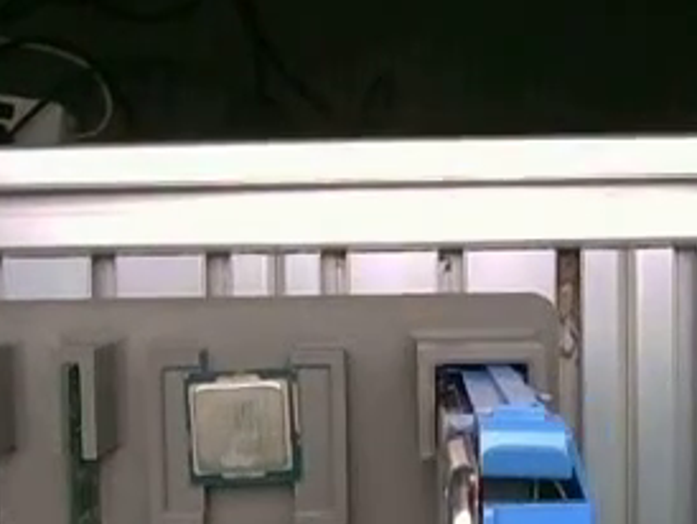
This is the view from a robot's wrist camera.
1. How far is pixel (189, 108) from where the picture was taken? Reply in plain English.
Somewhere near 117.9 centimeters.
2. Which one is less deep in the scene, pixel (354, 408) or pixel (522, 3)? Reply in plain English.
Should be pixel (354, 408).
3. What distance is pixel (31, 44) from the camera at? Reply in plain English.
119.4 centimeters.
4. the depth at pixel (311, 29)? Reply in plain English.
Its depth is about 116.9 centimeters.
